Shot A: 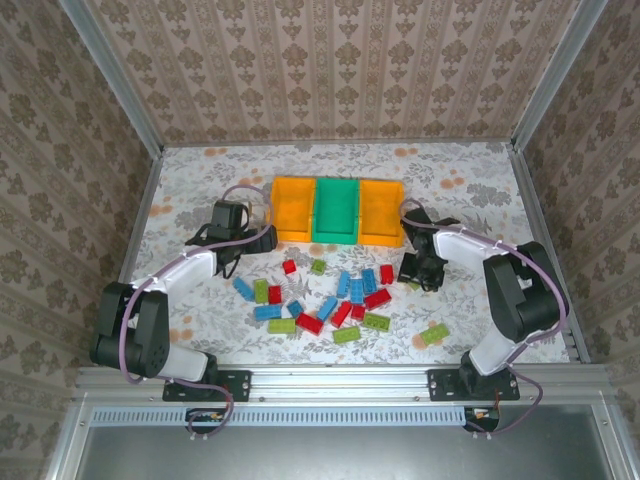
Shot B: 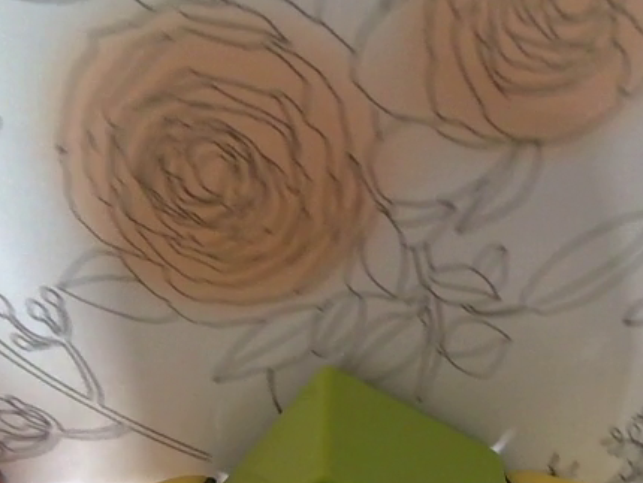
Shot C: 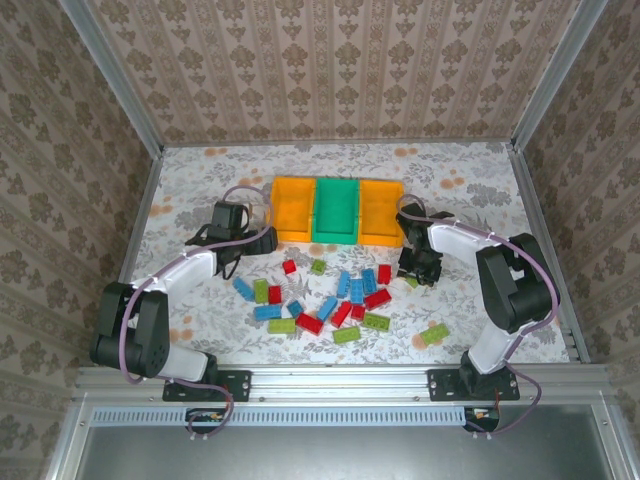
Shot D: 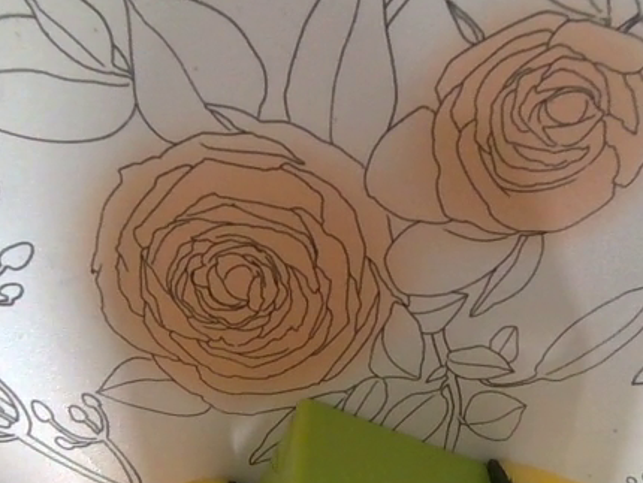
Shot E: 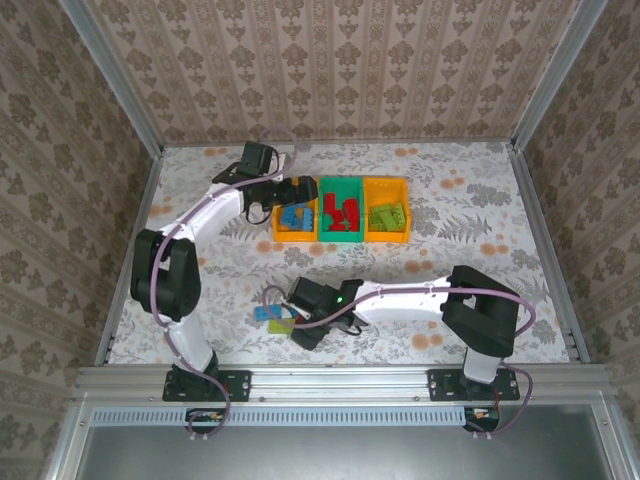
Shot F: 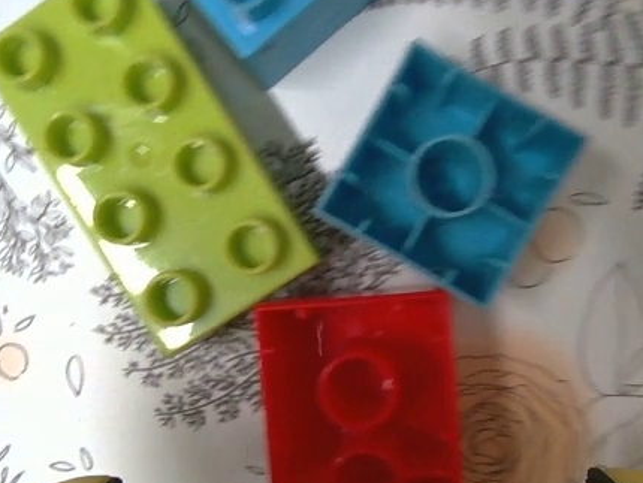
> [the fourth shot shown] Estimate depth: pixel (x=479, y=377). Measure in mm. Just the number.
81
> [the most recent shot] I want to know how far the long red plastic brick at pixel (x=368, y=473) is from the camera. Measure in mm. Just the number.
96
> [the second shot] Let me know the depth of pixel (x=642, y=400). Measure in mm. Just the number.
81
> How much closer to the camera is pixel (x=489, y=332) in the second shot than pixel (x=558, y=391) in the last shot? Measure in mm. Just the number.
33
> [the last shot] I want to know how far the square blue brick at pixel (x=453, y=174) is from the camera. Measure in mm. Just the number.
100
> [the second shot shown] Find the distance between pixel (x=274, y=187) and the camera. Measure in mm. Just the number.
73
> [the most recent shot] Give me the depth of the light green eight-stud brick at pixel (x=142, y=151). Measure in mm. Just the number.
102
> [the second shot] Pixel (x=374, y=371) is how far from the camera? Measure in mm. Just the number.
83
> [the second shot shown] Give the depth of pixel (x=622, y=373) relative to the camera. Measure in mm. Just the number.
80
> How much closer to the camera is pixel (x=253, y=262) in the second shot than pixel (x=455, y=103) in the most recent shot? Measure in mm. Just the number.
24
